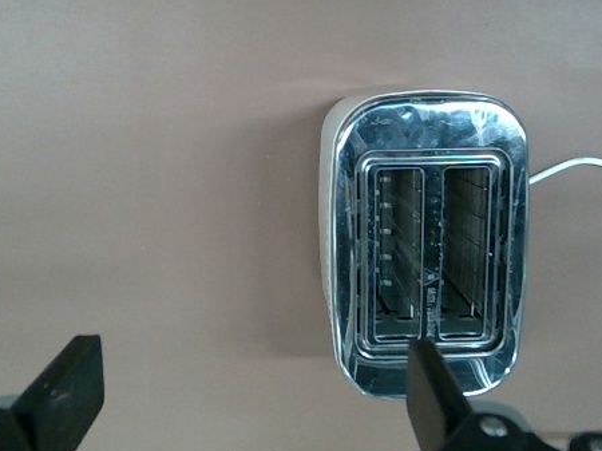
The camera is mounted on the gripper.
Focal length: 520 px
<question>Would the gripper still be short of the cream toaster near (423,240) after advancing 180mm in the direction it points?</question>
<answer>Yes</answer>
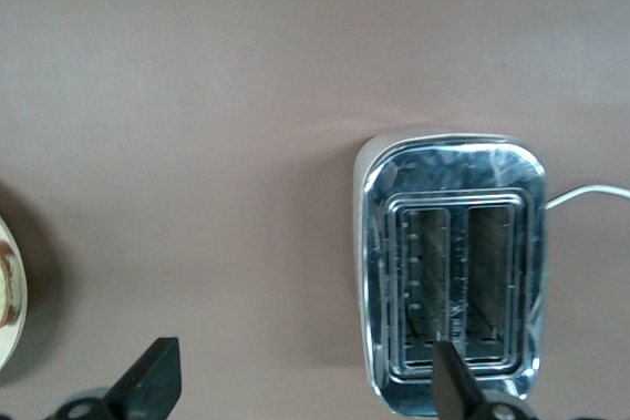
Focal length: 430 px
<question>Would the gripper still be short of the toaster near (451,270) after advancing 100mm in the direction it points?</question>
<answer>Yes</answer>
